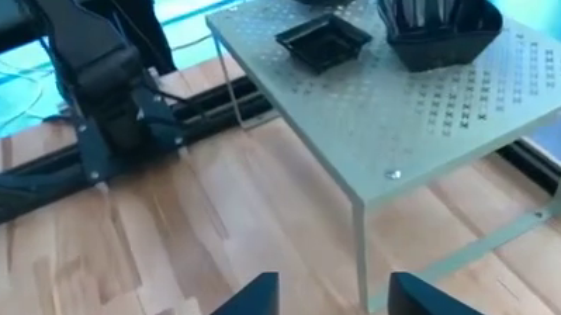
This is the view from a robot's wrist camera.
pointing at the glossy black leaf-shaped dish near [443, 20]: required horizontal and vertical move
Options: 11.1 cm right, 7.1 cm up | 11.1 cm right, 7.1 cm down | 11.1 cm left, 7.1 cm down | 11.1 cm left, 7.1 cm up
11.1 cm right, 7.1 cm up
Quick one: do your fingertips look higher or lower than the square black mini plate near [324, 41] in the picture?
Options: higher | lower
lower
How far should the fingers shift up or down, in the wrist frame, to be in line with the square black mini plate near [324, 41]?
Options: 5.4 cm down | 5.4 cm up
5.4 cm up
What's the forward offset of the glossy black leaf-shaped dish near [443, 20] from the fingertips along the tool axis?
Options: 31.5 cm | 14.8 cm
31.5 cm
